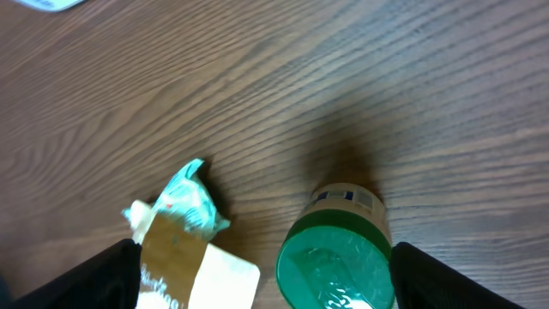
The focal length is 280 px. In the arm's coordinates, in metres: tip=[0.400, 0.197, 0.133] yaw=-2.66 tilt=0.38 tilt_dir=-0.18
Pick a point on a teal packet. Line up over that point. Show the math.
Teal packet: at (184, 202)
Spot straight below the gripper: (325, 164)
Error right in the picture: about -0.113 m
Error up in the picture: about -0.035 m
Picture right, in the arm's axes = (cos(yaw), sin(yaw)) = (cos(-2.66), sin(-2.66)) = (-0.886, -0.463)
Picture up, in the arm's axes = (-sin(yaw), cos(yaw)) = (0.463, -0.886)
Move = error right * picture right + error up * picture up = -0.113 * (-0.886, -0.463) + (-0.035) * (0.463, -0.886) = (0.084, 0.083) m
Target = tip + move = (0.400, 0.197) + (0.084, 0.083) = (0.484, 0.280) m
Distance to move = sqrt(0.084^2 + 0.083^2) = 0.118 m
Lined up before the move (within 0.02 m)? 0.118 >= 0.02, so no
